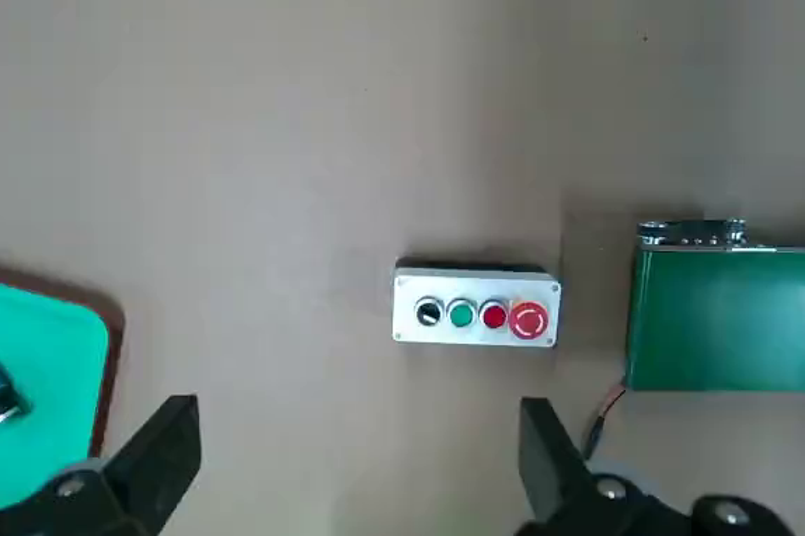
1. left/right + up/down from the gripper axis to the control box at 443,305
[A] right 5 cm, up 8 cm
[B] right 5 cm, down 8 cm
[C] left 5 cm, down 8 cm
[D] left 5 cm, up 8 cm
B
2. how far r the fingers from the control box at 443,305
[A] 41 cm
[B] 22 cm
A
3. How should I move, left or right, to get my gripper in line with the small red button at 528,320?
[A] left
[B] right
B
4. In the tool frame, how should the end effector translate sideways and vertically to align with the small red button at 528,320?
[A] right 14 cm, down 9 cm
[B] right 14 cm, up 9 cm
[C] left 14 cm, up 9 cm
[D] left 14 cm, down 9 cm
A
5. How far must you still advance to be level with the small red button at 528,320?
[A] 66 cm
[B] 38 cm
B
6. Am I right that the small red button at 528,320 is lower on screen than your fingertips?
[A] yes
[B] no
B
